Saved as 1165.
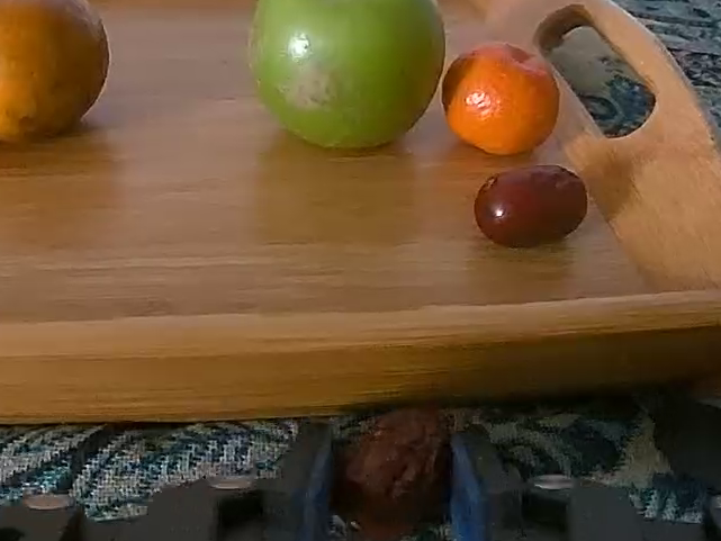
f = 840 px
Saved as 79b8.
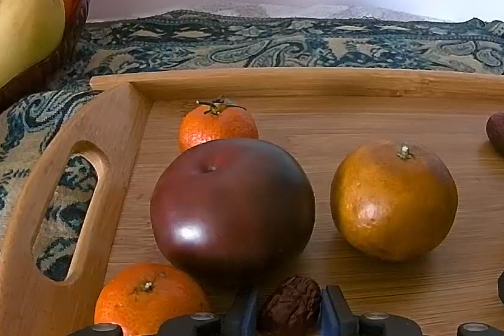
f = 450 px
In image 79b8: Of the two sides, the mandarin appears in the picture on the left.
